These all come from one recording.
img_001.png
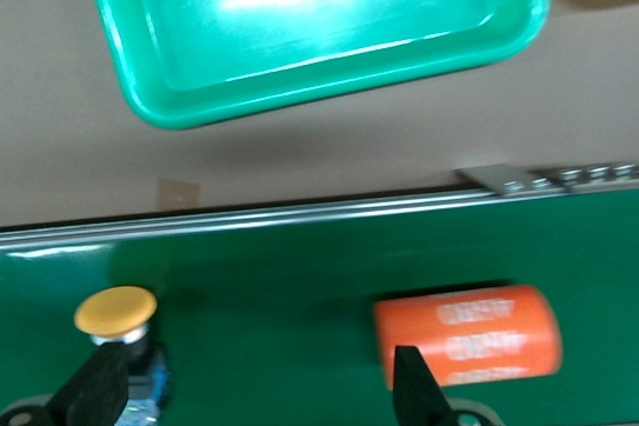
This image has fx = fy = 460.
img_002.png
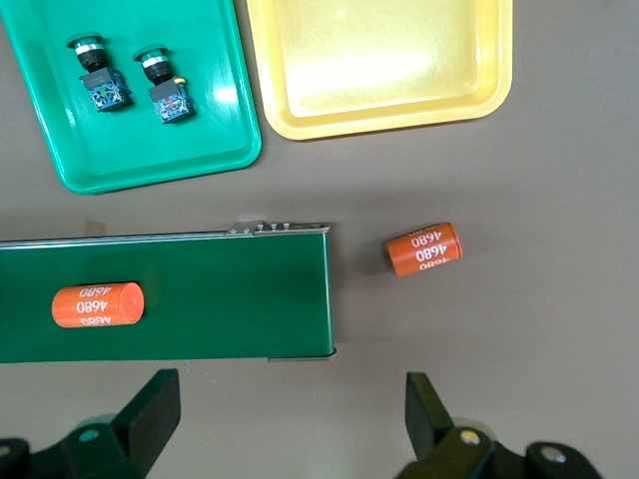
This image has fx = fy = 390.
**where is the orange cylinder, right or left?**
left

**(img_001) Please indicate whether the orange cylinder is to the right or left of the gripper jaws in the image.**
right

